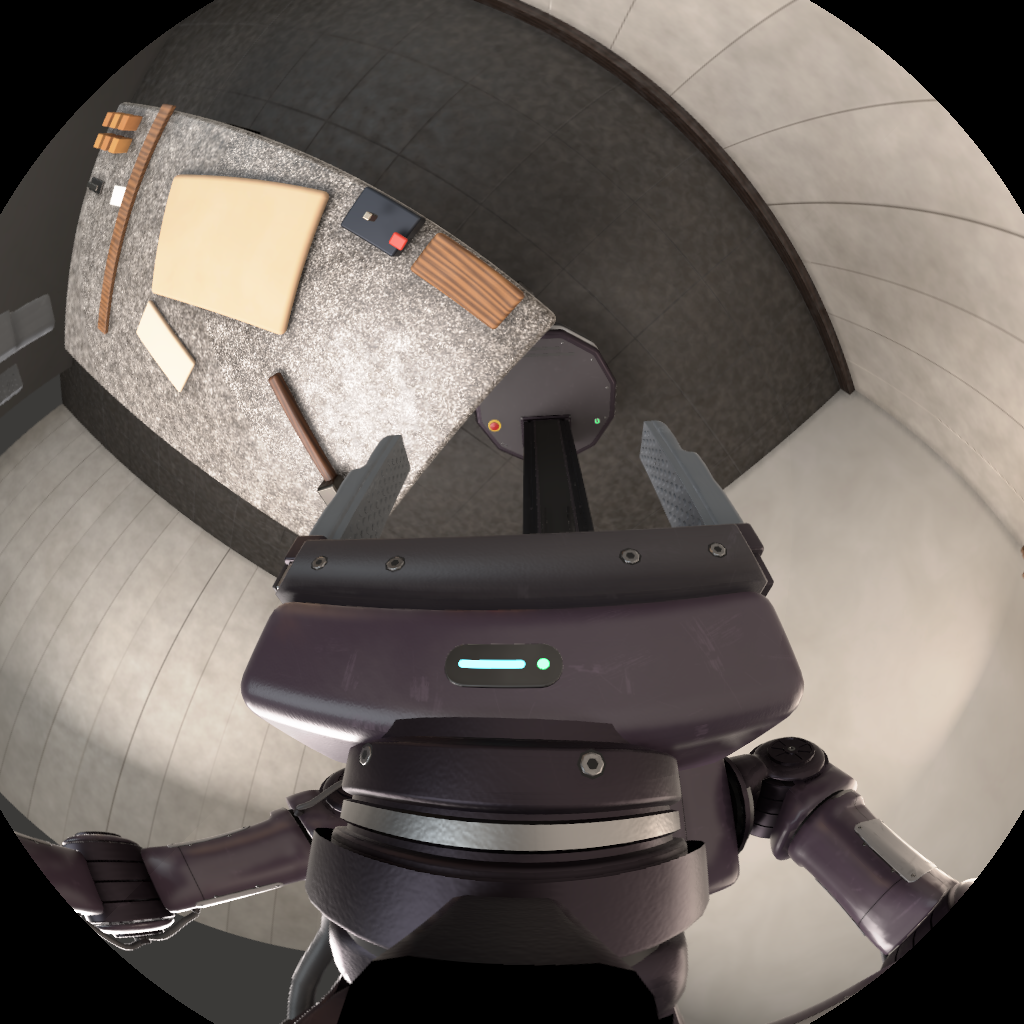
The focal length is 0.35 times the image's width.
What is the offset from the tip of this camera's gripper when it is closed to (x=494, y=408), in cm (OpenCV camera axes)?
(-6.7, -33.5, 106.6)

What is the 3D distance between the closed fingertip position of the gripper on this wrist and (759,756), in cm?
39.9

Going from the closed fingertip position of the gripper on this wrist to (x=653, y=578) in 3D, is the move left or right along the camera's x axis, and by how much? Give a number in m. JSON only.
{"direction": "right", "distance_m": 0.023}

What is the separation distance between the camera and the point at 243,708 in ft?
5.313

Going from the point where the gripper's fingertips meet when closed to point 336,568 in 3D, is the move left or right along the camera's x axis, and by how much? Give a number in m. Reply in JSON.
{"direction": "left", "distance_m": 0.045}

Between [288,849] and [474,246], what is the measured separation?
155.6cm

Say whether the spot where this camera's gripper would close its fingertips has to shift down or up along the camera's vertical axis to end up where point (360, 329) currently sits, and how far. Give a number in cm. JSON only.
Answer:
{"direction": "up", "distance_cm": 33.7}

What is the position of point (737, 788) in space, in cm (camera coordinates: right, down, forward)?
(21.5, 26.4, 21.9)

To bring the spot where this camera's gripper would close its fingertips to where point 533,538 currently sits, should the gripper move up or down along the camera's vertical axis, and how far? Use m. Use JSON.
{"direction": "down", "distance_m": 0.037}

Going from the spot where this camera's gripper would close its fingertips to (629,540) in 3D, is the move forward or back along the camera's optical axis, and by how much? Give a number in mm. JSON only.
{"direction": "back", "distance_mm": 86}

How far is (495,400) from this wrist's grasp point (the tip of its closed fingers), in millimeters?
1107

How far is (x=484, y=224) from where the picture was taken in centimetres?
100.2

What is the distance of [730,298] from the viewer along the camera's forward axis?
3.604 feet

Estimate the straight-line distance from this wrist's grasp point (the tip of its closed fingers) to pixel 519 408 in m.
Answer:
1.114

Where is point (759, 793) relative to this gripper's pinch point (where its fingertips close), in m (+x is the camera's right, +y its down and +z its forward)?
(0.240, 0.310, 0.052)

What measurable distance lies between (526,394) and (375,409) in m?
0.607

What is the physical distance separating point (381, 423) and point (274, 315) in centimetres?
35.3

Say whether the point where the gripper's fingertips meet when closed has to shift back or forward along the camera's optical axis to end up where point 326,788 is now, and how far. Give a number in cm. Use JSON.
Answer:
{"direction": "forward", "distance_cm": 8.8}

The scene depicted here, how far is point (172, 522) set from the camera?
1.878 metres

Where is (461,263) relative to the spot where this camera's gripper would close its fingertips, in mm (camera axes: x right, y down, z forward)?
(-92, -400, 350)
